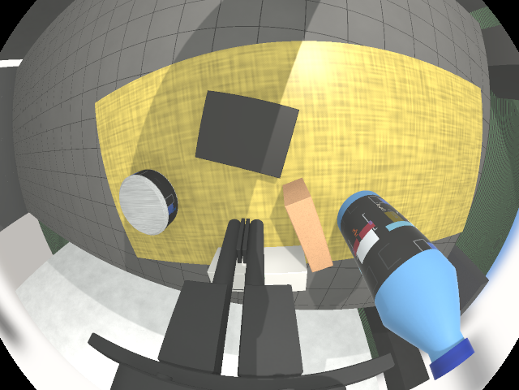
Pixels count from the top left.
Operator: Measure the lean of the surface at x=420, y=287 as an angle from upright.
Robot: 27 degrees
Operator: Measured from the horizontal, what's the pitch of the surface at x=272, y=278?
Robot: 1 degree
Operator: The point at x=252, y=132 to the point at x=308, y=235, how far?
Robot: 0.11 m
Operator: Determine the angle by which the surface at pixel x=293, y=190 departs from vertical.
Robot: 0 degrees
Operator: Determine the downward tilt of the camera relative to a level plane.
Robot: 68 degrees
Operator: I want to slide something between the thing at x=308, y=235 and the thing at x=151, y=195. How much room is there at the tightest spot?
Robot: 0.13 m
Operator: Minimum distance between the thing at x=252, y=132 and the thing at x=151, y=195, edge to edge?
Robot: 0.06 m
